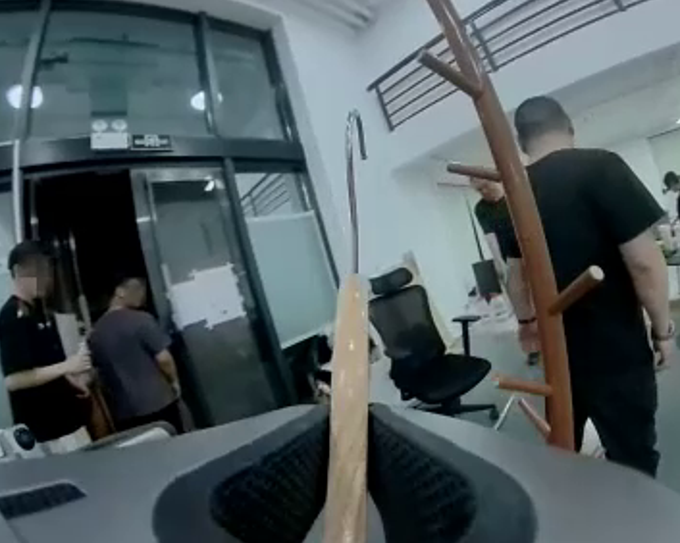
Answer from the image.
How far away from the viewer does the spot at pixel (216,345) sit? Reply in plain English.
The range from the camera to the spot at pixel (216,345) is 2.35 m.
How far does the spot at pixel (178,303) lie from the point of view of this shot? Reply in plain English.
Along the camera's viewing axis, the spot at pixel (178,303) is 2.19 m out.
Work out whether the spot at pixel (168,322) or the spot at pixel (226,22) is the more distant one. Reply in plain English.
Comparing the spot at pixel (168,322) with the spot at pixel (226,22), the object at greater depth is the spot at pixel (226,22).
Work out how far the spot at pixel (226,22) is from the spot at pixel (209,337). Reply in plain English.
The distance from the spot at pixel (226,22) to the spot at pixel (209,337) is 3.79 m.
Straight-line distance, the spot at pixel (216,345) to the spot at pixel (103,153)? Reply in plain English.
The straight-line distance between the spot at pixel (216,345) and the spot at pixel (103,153) is 1.83 m.
